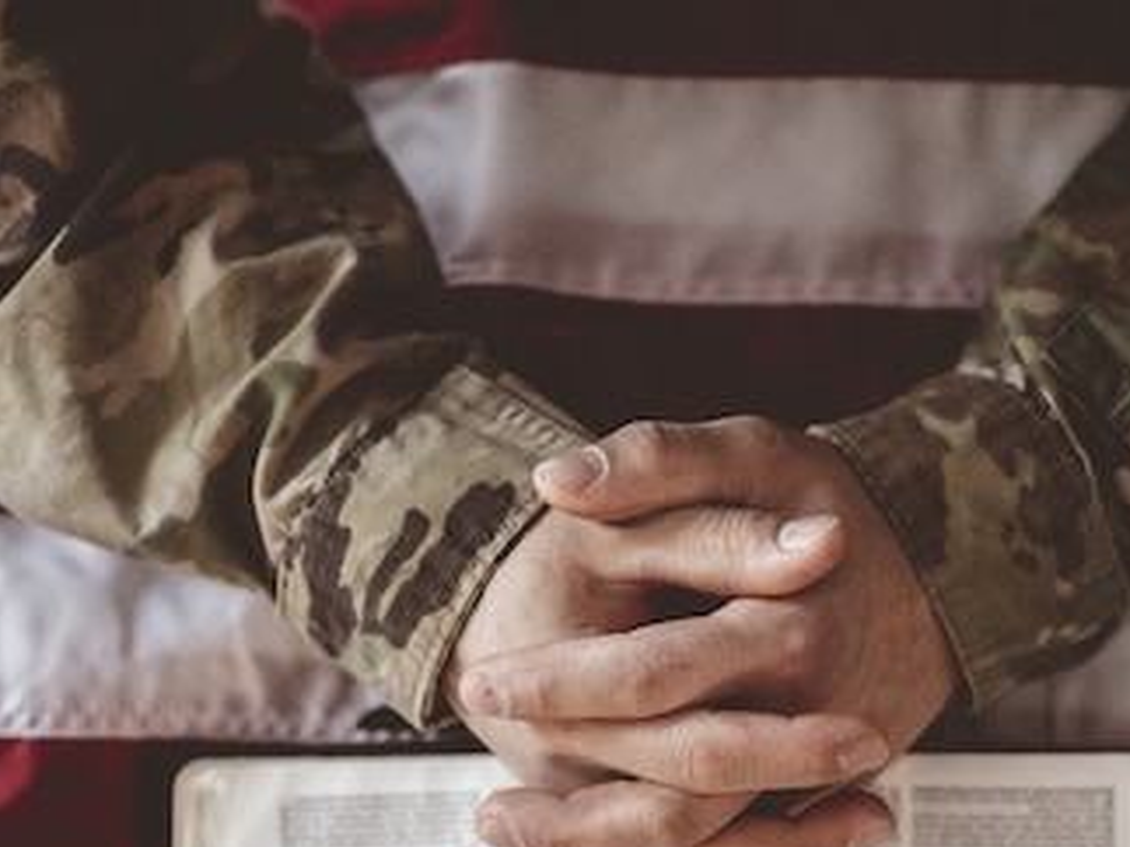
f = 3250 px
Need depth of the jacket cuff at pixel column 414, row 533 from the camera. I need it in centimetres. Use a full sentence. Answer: Measured from the camera, the jacket cuff at pixel column 414, row 533 is 102.9 centimetres away.
